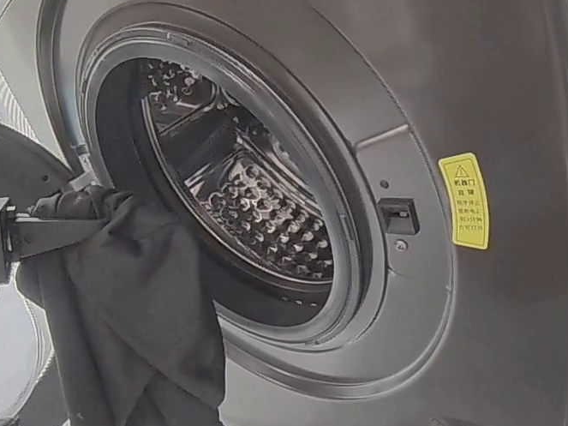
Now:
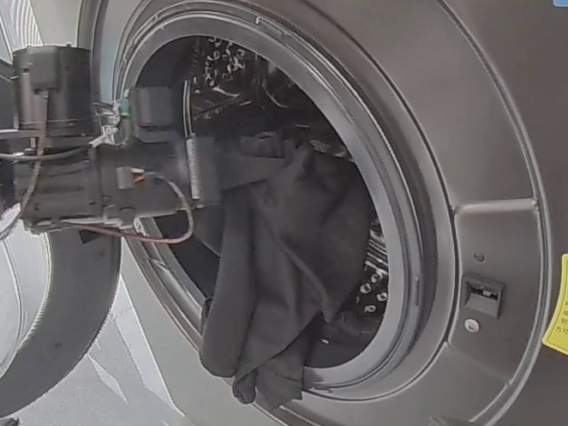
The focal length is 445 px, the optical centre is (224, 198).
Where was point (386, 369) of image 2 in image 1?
[351, 309]
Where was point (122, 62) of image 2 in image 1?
[80, 95]
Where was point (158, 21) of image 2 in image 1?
[98, 55]
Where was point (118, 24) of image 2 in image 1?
[71, 64]
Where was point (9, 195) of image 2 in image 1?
moved
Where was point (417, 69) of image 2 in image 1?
[289, 43]
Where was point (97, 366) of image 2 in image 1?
hidden
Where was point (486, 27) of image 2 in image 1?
out of view
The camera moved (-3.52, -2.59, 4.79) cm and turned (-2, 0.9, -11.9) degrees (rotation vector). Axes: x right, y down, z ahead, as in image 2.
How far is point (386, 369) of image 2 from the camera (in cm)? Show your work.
In image 1: (351, 309)
Lens distortion: too large to triangulate
Depth ≈ 27.5 cm
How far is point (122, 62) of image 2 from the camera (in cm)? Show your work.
In image 1: (80, 95)
Lens distortion: too large to triangulate
Depth ≈ 36.6 cm
